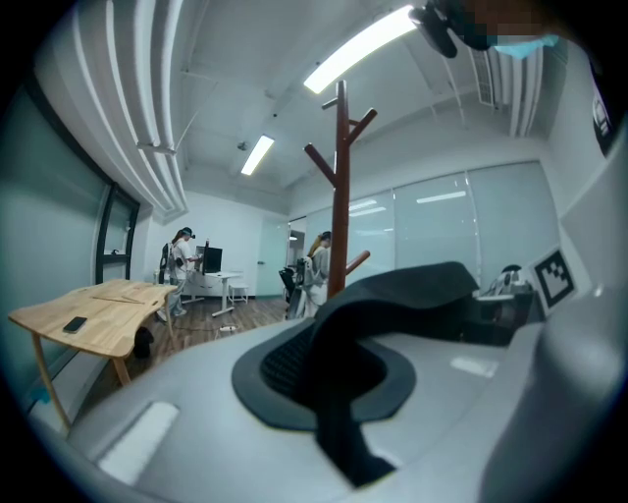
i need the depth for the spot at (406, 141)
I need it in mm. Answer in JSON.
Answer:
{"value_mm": 2105}
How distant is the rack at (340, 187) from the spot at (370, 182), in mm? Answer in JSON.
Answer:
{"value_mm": 2819}
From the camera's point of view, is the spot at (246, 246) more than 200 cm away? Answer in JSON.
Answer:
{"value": true}
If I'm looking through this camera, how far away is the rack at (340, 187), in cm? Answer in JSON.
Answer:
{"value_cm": 27.5}
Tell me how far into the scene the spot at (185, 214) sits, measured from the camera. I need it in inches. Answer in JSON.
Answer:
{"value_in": 115.7}
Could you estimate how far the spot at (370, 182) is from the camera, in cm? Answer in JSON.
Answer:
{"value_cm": 263.1}
